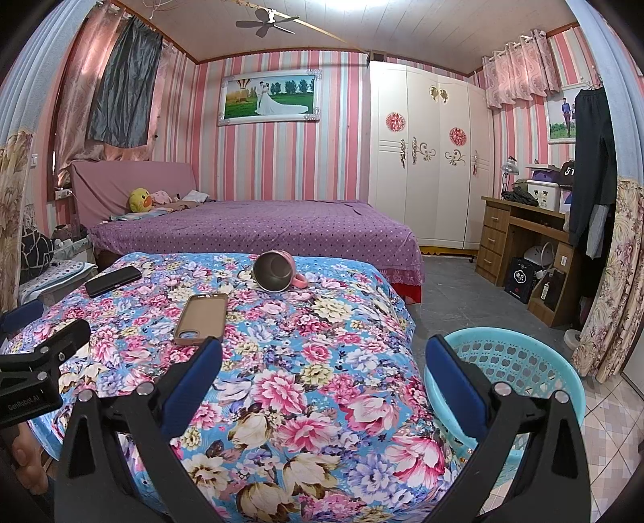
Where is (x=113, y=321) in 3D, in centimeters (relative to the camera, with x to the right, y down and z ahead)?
(-36.1, 9.9, 30.7)

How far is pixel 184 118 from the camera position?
8.249 feet

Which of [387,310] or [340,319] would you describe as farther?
[387,310]

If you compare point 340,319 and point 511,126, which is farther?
point 511,126

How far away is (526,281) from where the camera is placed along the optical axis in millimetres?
1426

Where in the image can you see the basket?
(523, 362)

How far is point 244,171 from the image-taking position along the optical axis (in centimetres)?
290.3

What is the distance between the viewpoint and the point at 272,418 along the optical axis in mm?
201

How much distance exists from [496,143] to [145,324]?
11.217 ft

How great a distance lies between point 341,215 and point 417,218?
1.275 metres

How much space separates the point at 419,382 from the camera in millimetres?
247

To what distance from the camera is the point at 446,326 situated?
4.047 ft

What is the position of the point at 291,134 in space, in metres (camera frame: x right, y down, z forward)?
(-0.383, -1.616, 2.767)

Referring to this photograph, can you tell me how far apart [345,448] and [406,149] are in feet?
8.639

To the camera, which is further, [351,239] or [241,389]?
[351,239]

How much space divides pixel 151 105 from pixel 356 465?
2.789 meters

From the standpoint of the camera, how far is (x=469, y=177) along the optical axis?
2.329m

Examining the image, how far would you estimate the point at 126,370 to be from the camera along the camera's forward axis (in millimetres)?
213
